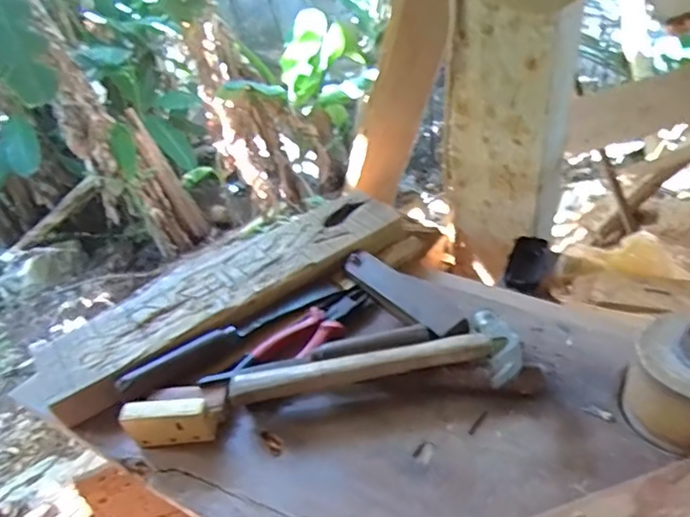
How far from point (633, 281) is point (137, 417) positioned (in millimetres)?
612

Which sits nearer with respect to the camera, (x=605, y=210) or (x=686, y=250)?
(x=686, y=250)

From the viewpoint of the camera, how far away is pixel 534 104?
2.336 feet

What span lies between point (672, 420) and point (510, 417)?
13.5cm

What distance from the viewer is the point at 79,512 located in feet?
5.504

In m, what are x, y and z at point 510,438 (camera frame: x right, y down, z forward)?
(0.149, 0.162, 0.481)

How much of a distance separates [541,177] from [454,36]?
0.234 metres

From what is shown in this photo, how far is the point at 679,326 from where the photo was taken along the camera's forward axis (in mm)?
455

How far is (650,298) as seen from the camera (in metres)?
0.661

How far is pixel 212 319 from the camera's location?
2.107 ft

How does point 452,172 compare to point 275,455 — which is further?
point 452,172

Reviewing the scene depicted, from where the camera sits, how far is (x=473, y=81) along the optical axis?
74.3 centimetres

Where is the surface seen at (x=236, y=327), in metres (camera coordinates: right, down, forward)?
(-0.126, 0.080, 0.648)

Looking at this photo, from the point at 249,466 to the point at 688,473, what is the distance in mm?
373

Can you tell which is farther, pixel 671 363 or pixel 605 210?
pixel 605 210

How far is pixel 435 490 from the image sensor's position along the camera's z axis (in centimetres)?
45.9

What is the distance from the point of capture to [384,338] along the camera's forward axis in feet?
1.858

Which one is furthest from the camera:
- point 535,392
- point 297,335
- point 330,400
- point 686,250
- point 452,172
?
point 686,250

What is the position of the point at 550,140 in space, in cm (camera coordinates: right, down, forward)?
(28.7, -16.6, 74.1)

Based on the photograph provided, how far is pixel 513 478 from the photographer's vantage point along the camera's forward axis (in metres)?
0.450

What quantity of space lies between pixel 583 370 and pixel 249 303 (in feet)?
1.235

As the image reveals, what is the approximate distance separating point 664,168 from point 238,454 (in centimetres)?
216.7

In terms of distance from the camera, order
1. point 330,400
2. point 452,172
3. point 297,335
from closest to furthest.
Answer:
point 330,400, point 297,335, point 452,172
